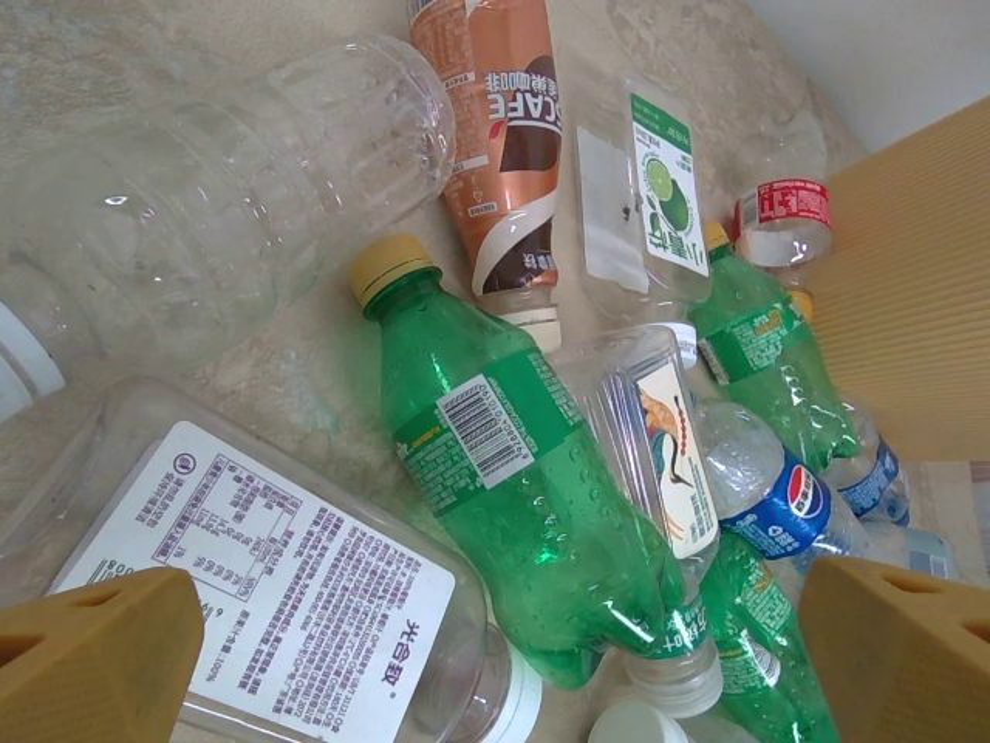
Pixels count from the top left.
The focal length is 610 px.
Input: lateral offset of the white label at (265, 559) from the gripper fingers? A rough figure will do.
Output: 2 in to the left
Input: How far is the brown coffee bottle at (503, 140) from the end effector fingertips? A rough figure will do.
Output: ~7 in
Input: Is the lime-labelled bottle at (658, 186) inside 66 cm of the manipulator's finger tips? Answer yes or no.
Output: Yes
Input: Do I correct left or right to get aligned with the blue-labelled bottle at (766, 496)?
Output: Right
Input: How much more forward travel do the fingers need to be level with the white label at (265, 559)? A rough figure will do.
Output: ~2 in
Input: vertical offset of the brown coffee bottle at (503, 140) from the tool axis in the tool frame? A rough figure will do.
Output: 2 in up
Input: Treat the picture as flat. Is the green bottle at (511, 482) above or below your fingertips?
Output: Above
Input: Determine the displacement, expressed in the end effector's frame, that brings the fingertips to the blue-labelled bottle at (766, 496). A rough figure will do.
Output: 5 in to the right, then 5 in down, then 7 in forward
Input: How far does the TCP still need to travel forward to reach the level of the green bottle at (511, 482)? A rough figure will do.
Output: ~3 in
